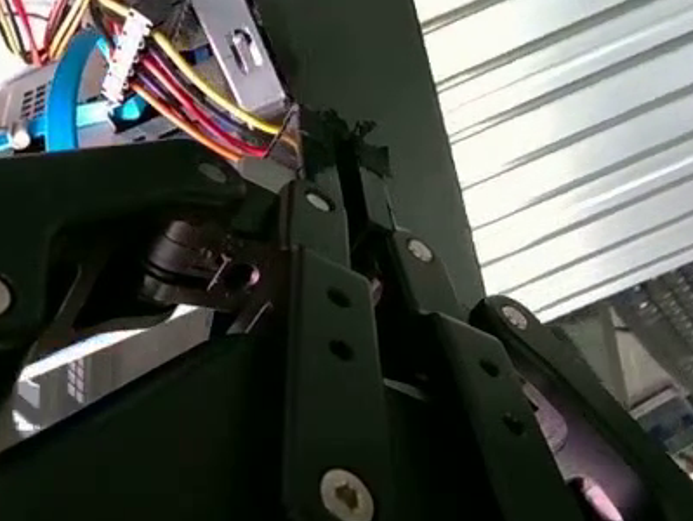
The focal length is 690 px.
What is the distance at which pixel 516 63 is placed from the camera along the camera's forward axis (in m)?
0.393

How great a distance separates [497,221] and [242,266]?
38.2cm

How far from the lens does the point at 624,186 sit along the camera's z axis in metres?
0.483

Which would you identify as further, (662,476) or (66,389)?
(66,389)

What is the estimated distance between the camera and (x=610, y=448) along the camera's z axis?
106 millimetres

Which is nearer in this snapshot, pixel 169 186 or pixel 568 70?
pixel 169 186

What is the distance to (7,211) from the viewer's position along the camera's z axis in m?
0.079

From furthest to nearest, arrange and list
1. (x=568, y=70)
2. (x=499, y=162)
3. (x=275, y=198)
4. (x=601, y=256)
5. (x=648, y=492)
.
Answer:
(x=601, y=256)
(x=499, y=162)
(x=568, y=70)
(x=275, y=198)
(x=648, y=492)

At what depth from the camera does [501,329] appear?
0.398 ft

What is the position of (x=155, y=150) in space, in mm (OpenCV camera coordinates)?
(-30, -17, 106)

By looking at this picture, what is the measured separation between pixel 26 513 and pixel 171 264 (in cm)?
5.4

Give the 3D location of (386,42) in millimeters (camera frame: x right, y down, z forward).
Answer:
(10, -54, 167)

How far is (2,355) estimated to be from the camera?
0.066 metres

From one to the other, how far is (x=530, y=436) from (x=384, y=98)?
0.362 ft

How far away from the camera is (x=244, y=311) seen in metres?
0.109

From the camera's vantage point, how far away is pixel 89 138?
0.837 feet

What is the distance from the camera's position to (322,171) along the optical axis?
0.137 meters

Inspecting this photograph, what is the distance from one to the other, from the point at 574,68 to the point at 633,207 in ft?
0.451

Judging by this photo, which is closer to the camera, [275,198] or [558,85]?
[275,198]

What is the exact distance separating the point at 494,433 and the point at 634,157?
0.430 meters

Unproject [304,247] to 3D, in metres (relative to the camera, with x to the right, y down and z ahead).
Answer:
(-0.006, -0.002, 0.100)

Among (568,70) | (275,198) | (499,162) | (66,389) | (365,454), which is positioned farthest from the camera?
(499,162)

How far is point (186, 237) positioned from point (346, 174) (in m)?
0.053
